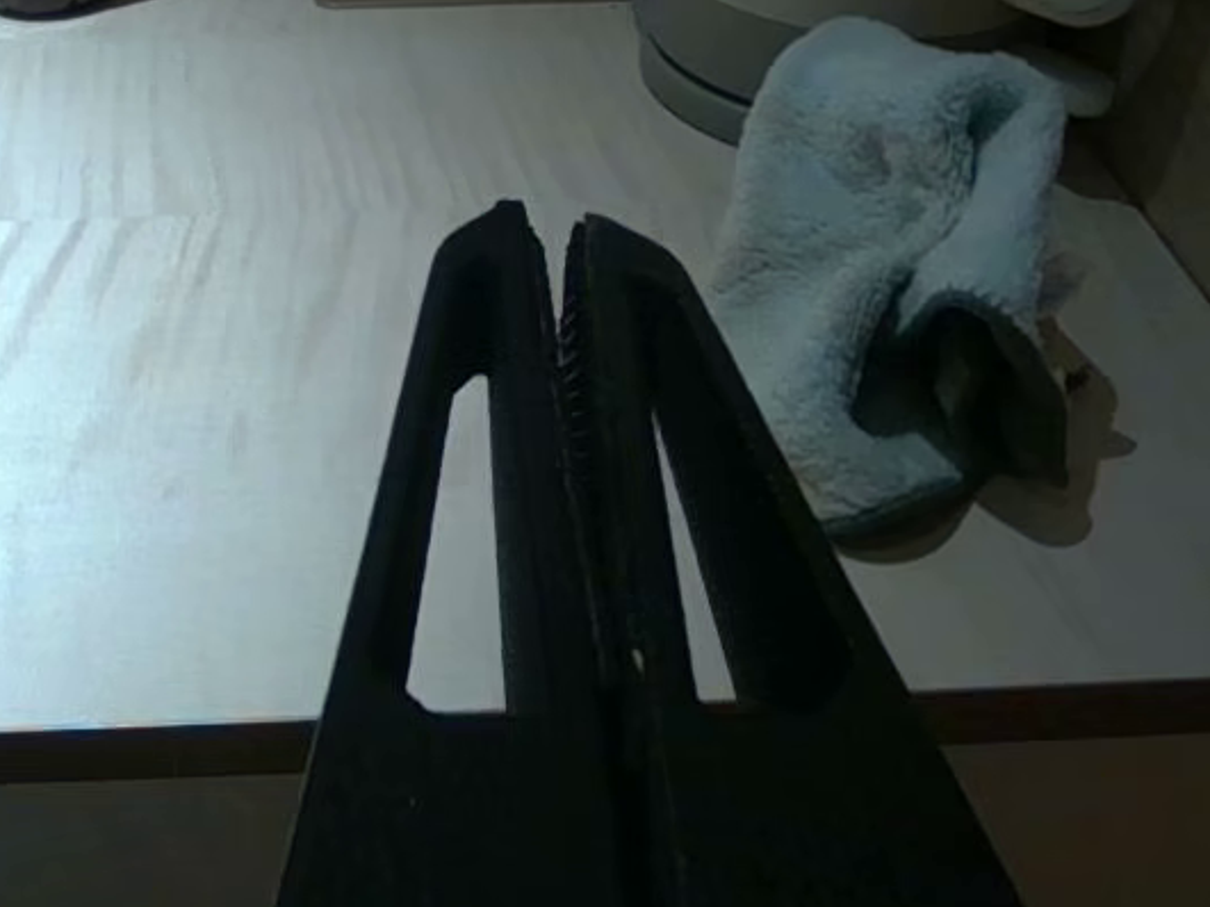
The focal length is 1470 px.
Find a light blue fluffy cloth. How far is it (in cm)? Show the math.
Position in the image: (873, 283)
Opposite edges: (887, 26), (887, 534)
Size in the image = 534 - 26 = 508 px
True size ≈ 13.7 cm
Depth = focal length * true size / size in the image = 1470 * 13.7 / 508 = 39.6 cm
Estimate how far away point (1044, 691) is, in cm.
32.9
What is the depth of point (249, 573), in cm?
35.6
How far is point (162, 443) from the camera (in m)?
0.39
